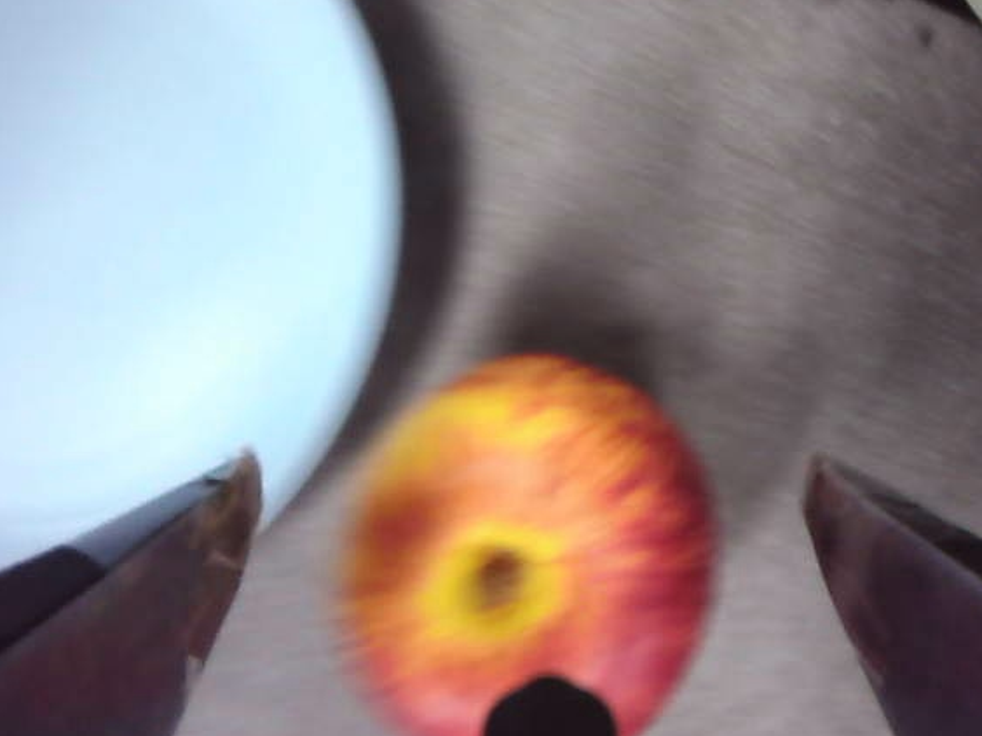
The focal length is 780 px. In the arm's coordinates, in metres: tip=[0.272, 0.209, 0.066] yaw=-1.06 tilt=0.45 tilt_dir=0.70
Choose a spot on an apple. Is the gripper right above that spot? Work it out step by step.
Apple: pixel (529, 548)
Going straight down, the gripper lands at: (536, 475)
Gap right in the image: about -0.001 m
Gap up in the image: about -0.011 m
Image right, in the arm's axes = (cos(yaw), sin(yaw)) = (cos(-1.06), sin(-1.06)) = (0.489, -0.872)
Image up, in the arm's axes = (-sin(yaw), cos(yaw)) = (0.872, 0.489)
Move = gap right * image right + gap up * image up = -0.001 * (0.489, -0.872) + (-0.011) * (0.872, 0.489) = (-0.010, -0.005) m
New position = tip + move = (0.272, 0.209) + (-0.010, -0.005) = (0.262, 0.204) m
Distance to move = sqrt((-0.010)^2 + (-0.005)^2) = 0.011 m
Lined up (within 0.02 m)? 0.011 < 0.02, so yes
